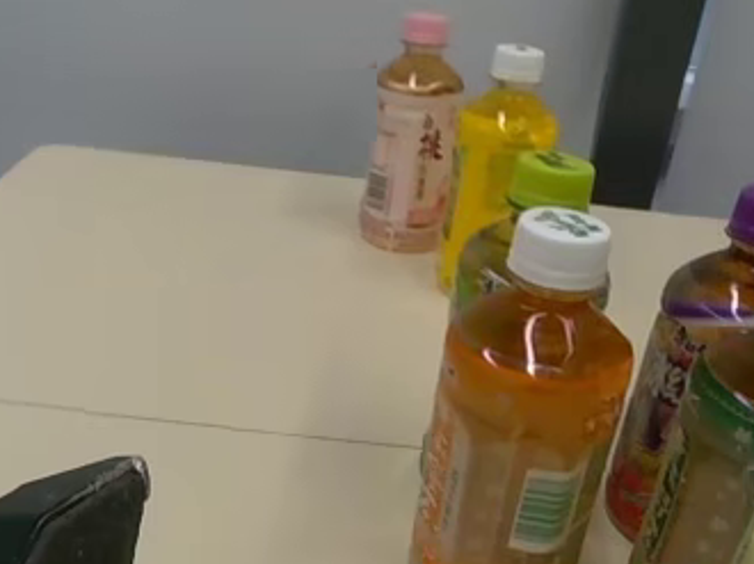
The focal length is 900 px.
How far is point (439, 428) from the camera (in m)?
0.303
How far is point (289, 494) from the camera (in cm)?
39.6
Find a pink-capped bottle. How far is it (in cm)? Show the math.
Position in the image: (410, 170)
Endpoints: (398, 249), (433, 14)
Span in pixels = sqrt((433 - 398)^2 + (249 - 14)^2) = 238 px
Actual span: about 15.2 cm
Distance from the camera = focal length * actual span / span in pixels = 900 * 15.2 / 238 = 57.5 cm
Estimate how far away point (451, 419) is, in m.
0.294
